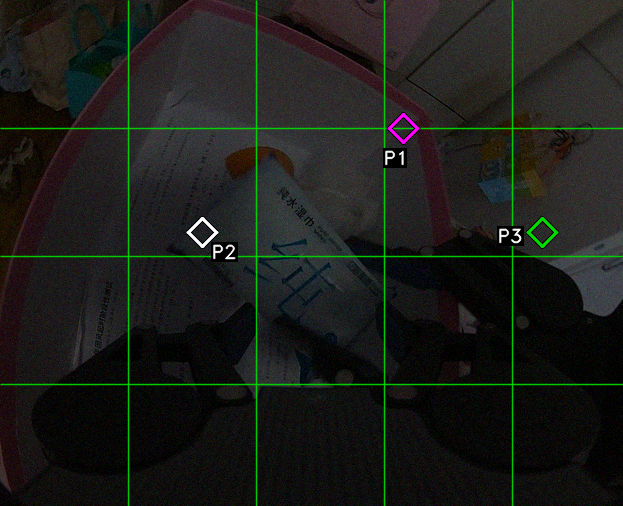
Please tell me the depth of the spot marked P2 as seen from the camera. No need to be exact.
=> 0.14 m.
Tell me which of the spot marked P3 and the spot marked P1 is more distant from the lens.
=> The spot marked P3.
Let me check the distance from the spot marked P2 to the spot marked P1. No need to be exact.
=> 0.18 m.
